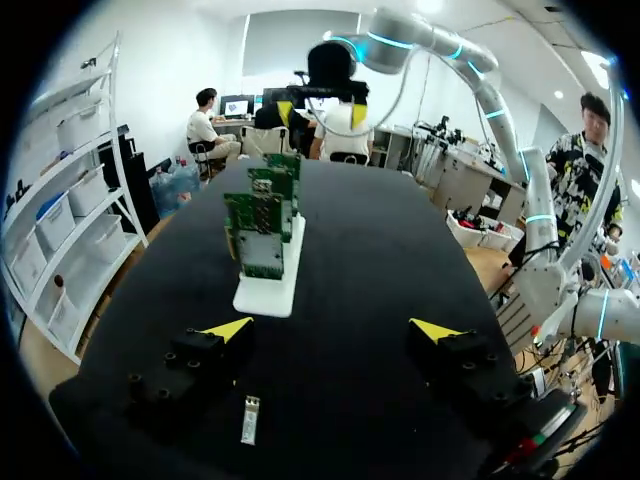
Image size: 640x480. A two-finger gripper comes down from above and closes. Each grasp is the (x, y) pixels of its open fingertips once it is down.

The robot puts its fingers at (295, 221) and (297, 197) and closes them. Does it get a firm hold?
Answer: No

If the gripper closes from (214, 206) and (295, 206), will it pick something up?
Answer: Yes

